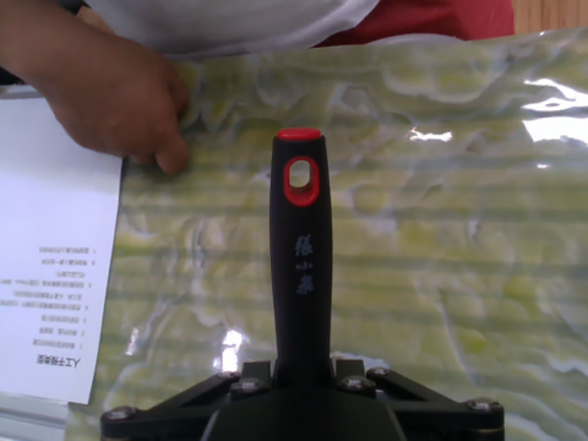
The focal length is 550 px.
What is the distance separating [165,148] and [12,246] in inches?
8.55

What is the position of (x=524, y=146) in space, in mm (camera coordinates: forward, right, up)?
(408, 172, 55)

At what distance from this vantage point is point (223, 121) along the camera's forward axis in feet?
1.679

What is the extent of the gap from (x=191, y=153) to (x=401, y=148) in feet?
0.645

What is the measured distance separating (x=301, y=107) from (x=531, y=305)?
246 mm

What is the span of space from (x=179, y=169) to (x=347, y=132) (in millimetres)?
157

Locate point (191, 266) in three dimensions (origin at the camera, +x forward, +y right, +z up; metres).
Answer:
(0.494, -0.091, -0.041)

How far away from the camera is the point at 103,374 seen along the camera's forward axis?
1.657 ft

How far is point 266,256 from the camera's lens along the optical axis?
1.539 ft

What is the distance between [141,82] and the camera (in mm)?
446

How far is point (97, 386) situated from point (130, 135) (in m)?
0.226

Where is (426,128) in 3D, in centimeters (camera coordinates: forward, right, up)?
(43.9, 10.6, 7.4)

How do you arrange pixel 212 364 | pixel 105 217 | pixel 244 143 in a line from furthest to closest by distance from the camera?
pixel 105 217, pixel 244 143, pixel 212 364

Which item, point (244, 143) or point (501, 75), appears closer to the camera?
point (501, 75)

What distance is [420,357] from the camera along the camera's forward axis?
1.331 ft

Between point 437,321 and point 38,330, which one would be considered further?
point 38,330

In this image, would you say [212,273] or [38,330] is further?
[38,330]

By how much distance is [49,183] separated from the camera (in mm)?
575

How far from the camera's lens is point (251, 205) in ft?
1.590

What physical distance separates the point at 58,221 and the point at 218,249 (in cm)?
18.5

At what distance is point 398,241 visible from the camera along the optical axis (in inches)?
16.90

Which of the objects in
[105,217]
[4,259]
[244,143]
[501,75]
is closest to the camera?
[501,75]

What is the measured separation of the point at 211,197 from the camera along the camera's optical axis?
50.1cm
